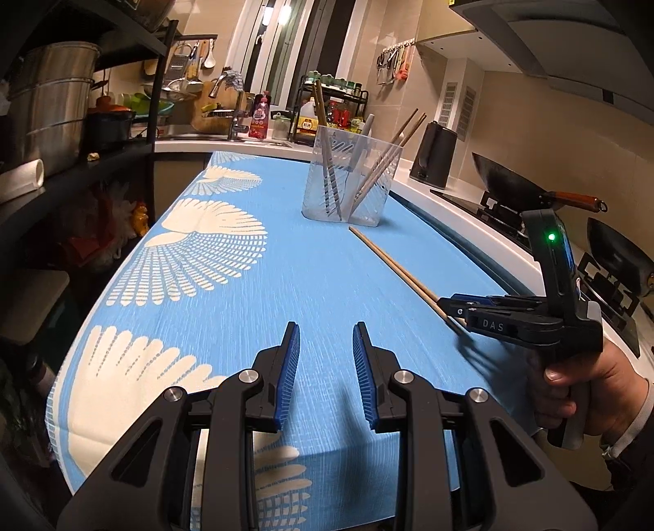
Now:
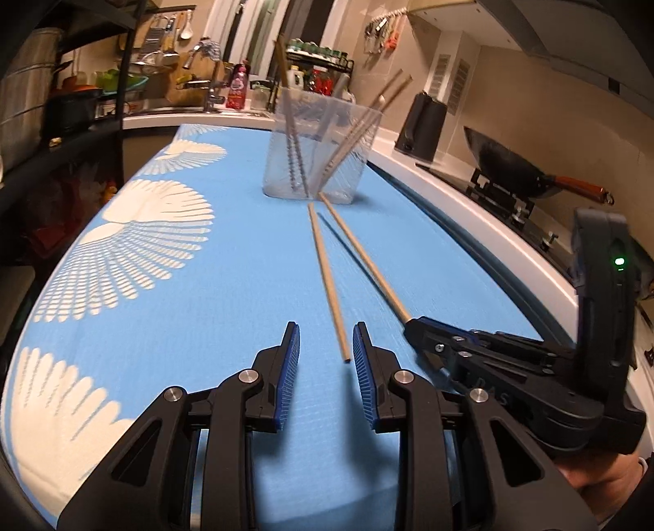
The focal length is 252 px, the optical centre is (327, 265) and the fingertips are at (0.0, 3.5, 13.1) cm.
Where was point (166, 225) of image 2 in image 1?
[227, 237]
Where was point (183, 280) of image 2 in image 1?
[252, 280]
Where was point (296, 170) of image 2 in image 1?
[331, 197]
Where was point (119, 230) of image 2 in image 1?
[183, 238]
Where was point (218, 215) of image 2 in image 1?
[269, 231]
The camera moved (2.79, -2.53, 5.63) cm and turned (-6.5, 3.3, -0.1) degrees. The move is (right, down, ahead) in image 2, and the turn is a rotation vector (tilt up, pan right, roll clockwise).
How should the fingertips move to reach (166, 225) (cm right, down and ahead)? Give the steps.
Match in image 1: (227, 237)
Lens distortion: too large to triangulate
Estimated depth ≈ 22.3 cm
Right of the camera ≈ -16.8 cm
Down from the camera ≈ -4.3 cm
From the fingertips = (right, down, depth) - fingertips = (-16.8, -4.3, 22.3) - (0.0, 3.5, 13.1) = (-16.8, -7.8, 9.2) cm
If I closed now, would that point be between the fingertips? no
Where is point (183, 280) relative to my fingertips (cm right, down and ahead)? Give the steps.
Match in image 1: (252, 280)
Lens distortion: too large to triangulate
Estimated depth ≈ 17.5 cm
Right of the camera ≈ -11.3 cm
Down from the camera ≈ 1.1 cm
From the fingertips = (right, down, depth) - fingertips = (-11.3, 1.1, 17.5) - (0.0, 3.5, 13.1) = (-11.3, -2.4, 4.4) cm
If I closed now, would that point be between the fingertips? no
